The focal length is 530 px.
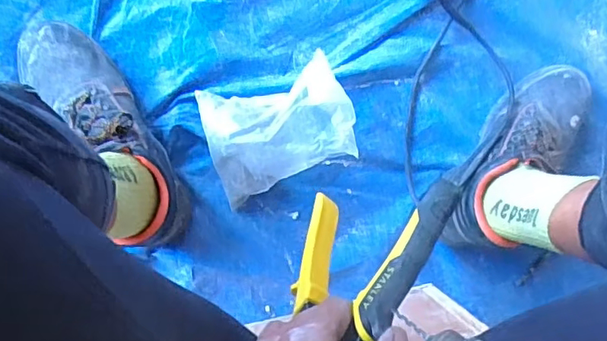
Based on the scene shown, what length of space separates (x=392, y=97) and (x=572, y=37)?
0.861 feet

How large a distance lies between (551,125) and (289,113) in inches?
12.87

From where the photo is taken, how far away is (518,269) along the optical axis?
73.7 centimetres

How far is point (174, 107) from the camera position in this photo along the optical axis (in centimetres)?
63.6

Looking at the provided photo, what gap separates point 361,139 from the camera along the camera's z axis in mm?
684

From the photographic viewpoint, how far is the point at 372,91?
0.682 meters

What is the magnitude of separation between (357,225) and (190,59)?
11.72 inches

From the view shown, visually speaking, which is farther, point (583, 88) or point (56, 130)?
point (583, 88)

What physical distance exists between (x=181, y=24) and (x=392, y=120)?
0.289 meters

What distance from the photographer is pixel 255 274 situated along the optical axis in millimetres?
678

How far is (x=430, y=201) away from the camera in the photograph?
1.120 ft

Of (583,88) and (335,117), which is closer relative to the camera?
(335,117)

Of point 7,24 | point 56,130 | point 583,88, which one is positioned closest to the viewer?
point 56,130

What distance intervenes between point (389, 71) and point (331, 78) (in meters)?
0.110

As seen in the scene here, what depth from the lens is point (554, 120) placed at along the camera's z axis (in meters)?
0.664

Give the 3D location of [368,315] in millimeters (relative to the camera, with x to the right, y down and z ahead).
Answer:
(40, 90, 329)

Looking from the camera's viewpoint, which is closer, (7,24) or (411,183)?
(7,24)

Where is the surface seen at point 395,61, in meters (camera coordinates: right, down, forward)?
(0.117, -0.138, 0.670)

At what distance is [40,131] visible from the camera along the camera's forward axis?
27.8 cm

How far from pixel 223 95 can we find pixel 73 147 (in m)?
0.351

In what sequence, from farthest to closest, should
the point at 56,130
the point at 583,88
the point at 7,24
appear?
1. the point at 583,88
2. the point at 7,24
3. the point at 56,130

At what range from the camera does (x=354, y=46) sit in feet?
2.208

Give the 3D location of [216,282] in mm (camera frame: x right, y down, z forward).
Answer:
(-109, 140, 663)
